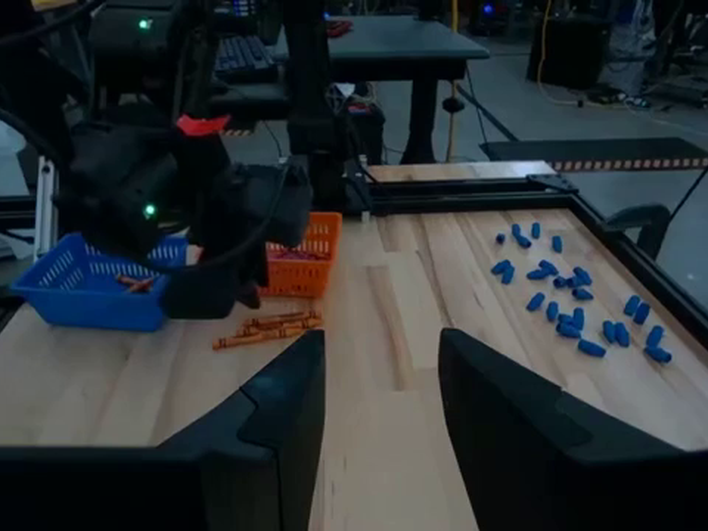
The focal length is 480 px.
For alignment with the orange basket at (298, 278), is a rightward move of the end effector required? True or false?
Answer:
False
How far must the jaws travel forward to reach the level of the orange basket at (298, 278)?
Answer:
39.2 centimetres
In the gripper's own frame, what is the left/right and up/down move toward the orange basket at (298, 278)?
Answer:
Left by 5.0 centimetres, then down by 14.0 centimetres
